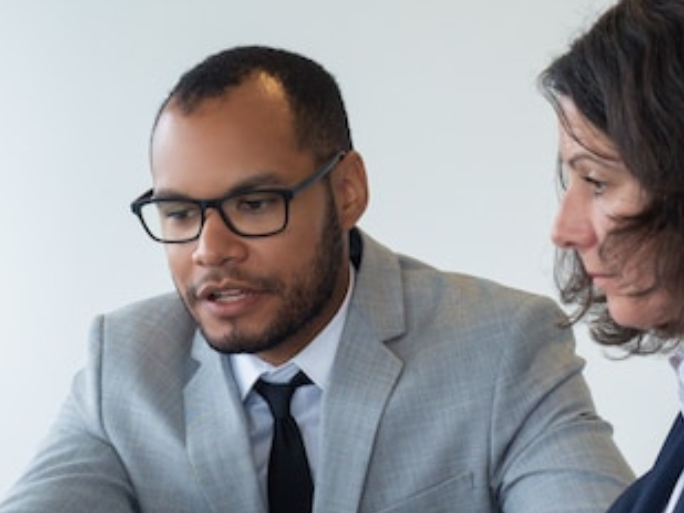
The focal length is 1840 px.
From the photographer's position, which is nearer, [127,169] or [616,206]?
[616,206]

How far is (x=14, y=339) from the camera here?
5.03 m

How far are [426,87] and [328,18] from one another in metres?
0.32

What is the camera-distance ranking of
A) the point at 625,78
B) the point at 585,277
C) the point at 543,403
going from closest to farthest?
the point at 625,78, the point at 585,277, the point at 543,403

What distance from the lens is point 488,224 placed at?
4529mm

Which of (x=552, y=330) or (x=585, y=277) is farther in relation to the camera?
(x=552, y=330)

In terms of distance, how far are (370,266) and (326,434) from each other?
0.28 m

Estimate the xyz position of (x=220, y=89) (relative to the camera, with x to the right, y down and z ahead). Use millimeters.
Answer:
(-157, -215, 2386)

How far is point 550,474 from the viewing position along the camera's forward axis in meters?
2.32

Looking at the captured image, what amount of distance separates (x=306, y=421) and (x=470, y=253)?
2.14 metres

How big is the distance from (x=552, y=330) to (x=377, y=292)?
0.24m

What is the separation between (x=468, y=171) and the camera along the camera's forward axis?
14.9 feet

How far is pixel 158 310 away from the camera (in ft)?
8.35

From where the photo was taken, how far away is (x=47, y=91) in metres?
5.00

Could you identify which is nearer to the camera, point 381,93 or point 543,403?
point 543,403

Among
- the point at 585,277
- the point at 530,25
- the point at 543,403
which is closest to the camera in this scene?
the point at 585,277

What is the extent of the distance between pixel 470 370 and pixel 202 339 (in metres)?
0.38

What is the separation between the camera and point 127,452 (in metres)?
2.45

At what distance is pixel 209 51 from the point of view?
480 cm

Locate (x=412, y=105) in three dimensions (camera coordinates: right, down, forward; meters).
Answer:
(0.18, -0.38, 4.59)

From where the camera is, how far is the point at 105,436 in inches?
97.3

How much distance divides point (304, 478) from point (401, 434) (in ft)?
0.46

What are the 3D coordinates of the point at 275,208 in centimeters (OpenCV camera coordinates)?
(-9, -6, 238)
